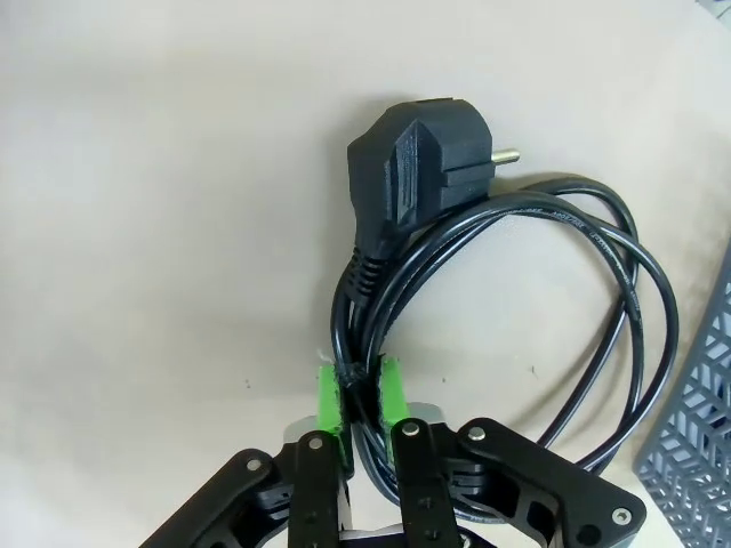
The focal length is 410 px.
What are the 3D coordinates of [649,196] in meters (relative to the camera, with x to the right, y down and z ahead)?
(0.131, -0.039, 0.159)

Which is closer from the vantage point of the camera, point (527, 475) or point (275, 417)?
point (527, 475)

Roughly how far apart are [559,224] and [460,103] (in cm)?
6.9

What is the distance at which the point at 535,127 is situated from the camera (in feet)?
0.466

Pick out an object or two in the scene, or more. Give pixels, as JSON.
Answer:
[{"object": "coiled cable", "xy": [515, 298]}]

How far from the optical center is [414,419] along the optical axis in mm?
108

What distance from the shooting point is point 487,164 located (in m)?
0.127

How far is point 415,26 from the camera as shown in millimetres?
125

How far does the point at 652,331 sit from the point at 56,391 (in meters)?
0.305

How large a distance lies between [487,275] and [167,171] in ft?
0.416

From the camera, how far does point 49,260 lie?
13.3cm

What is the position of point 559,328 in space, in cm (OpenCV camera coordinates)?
(8.7, 2.2, 17.4)

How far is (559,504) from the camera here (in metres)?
0.075

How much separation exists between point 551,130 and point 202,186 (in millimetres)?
132

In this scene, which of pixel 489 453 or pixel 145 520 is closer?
pixel 489 453

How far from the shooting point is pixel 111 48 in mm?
111

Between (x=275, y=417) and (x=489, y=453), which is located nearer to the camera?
(x=489, y=453)

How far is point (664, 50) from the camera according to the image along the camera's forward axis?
0.135 m
